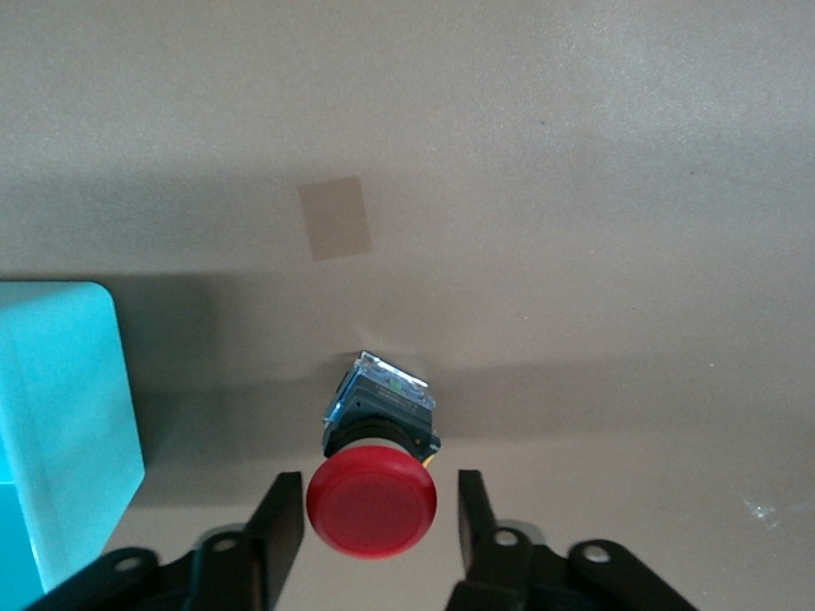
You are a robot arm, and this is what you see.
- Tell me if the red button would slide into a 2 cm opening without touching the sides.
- No.
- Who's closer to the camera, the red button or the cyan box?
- The red button is closer to the camera.
